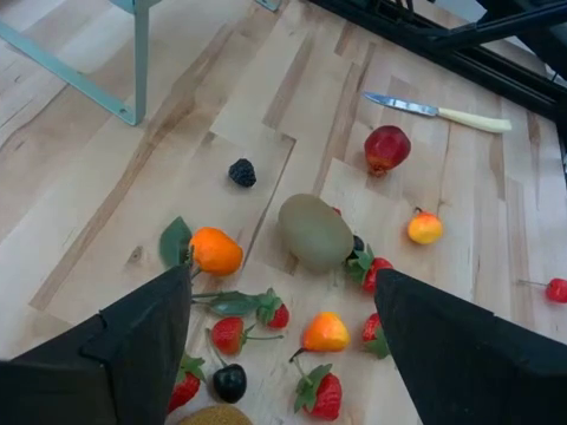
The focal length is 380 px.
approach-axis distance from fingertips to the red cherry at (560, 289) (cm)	25
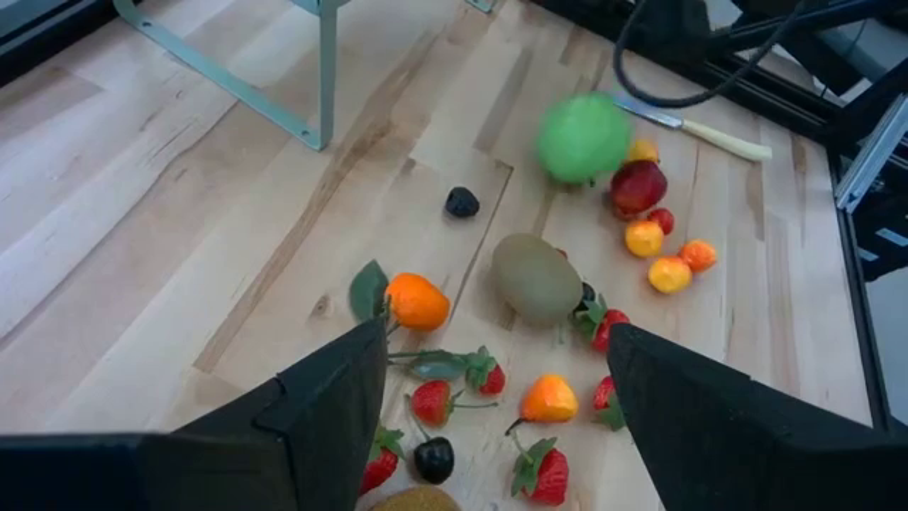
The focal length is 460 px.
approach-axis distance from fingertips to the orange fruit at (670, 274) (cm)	25
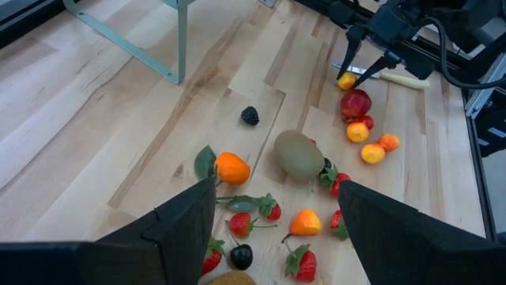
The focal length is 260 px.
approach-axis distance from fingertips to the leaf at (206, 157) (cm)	20
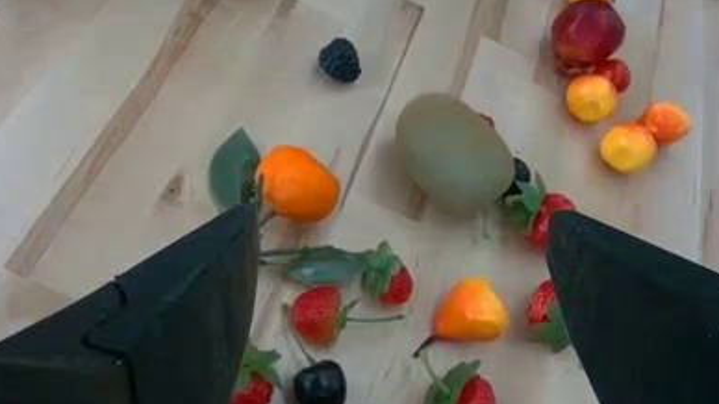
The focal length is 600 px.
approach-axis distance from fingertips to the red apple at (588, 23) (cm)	31
